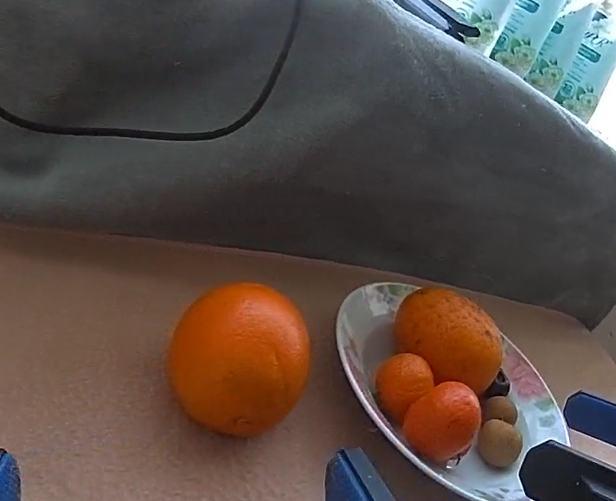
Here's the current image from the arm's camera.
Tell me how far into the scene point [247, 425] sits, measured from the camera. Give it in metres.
0.218
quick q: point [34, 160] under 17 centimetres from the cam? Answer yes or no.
No
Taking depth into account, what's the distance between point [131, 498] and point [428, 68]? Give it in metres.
0.283
